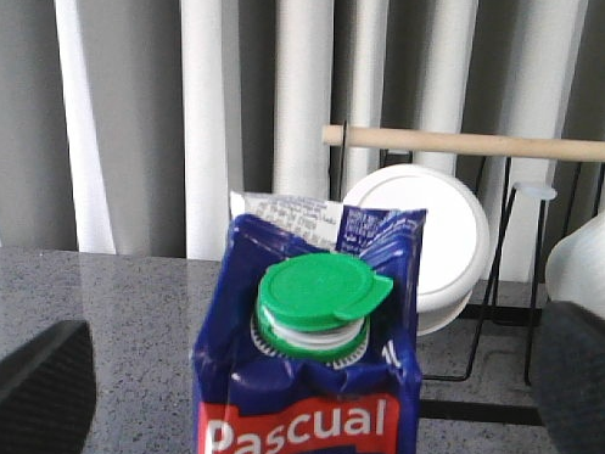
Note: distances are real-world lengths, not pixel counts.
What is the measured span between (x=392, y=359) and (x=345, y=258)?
31mm

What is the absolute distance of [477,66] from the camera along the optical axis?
20.12 inches

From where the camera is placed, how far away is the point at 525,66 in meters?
0.500

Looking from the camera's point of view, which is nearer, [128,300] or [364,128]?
[364,128]

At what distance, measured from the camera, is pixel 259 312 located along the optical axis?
0.158 meters

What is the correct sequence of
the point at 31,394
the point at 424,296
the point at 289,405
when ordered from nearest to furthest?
the point at 31,394 < the point at 289,405 < the point at 424,296

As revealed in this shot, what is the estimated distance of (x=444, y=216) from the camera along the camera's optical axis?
324mm

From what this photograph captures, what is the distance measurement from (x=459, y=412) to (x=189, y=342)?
20.5 cm

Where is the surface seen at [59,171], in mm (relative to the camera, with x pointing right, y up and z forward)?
(-237, 55, 594)

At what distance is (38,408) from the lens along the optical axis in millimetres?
81

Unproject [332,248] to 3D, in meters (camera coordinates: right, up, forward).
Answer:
(0.009, -0.007, 0.180)

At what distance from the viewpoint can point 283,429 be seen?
0.150 m

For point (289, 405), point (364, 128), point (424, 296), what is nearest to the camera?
point (289, 405)

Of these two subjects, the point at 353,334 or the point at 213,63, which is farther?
the point at 213,63

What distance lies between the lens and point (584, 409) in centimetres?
8.3

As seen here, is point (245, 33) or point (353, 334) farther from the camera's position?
point (245, 33)

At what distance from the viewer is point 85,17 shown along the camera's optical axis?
0.484 m

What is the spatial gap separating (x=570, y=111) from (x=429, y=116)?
0.128m

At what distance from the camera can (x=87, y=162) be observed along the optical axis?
1.769ft

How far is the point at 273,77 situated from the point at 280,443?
44.1cm

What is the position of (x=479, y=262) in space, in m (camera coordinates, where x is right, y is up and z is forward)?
(0.094, -0.019, 0.317)

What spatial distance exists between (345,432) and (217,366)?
0.122ft

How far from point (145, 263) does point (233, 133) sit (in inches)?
6.21
